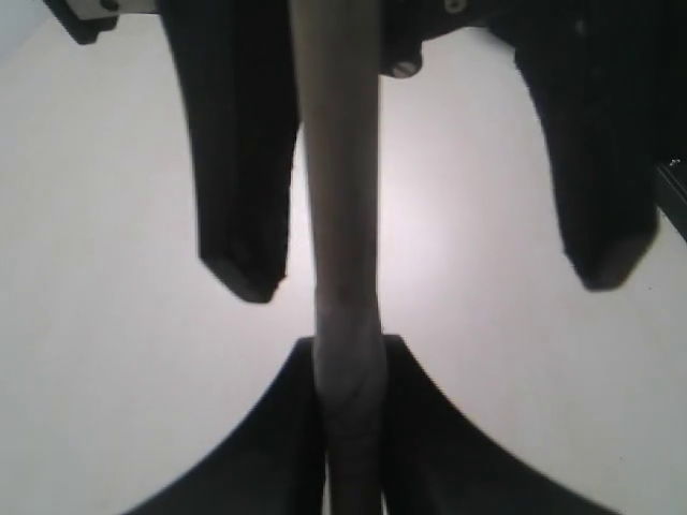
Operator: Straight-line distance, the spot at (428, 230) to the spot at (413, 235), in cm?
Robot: Approx. 1.4 cm.
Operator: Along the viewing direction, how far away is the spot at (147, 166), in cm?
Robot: Approx. 49.3 cm.
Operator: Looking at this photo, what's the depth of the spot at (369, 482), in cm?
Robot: Approx. 9.7 cm.
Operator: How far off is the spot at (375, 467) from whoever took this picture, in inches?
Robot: Approx. 3.8 in.
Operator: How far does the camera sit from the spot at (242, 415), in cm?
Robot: Approx. 31.2 cm.
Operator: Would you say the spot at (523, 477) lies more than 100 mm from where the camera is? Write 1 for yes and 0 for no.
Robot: 0
